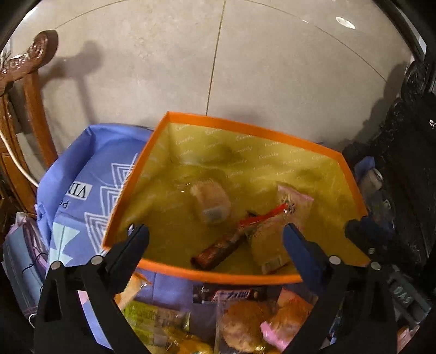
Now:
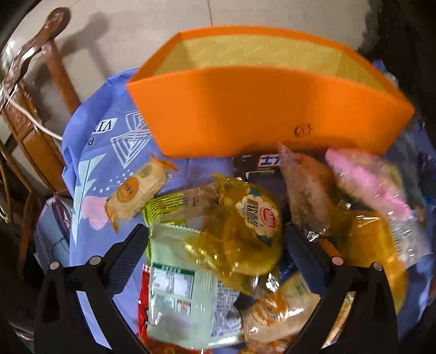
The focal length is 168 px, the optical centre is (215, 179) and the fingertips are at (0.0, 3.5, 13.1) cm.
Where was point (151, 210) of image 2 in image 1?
[129, 312]
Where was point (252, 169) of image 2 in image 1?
[207, 299]
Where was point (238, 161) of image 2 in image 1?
[197, 291]
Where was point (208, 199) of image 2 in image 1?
[174, 325]
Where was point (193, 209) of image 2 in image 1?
[161, 329]
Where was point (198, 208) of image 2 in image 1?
[165, 330]
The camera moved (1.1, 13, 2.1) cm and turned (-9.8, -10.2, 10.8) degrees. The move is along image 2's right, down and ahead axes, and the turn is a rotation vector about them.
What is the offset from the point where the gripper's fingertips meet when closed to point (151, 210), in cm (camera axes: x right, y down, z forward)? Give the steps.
In image 1: (129, 312)
Lens distortion: too large to triangulate
Estimated depth ≈ 16.6 cm
Right of the camera ≈ -6.8 cm
Down from the camera ≈ 3.2 cm
From the fingertips = (right, down, depth) - fingertips = (-6.8, 3.2, 16.6) - (0.0, 3.5, 13.1) = (-6.8, -0.3, 3.5) cm
Between the fingers? no
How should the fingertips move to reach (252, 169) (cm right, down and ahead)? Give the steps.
In image 1: (207, 299)
Lens distortion: too large to triangulate
Estimated depth ≈ 17.5 cm
Right of the camera = (x - centre x) * depth / focal length = (252 - 215) * 17.5 / 168 = 3.9 cm
Down from the camera = (y - centre y) * depth / focal length = (169 - 179) * 17.5 / 168 = -1.0 cm
From the fingertips = (right, down, depth) - fingertips = (3.9, -1.0, 17.5) - (0.0, 3.5, 13.1) = (3.9, -4.5, 4.4) cm
Between the fingers? no
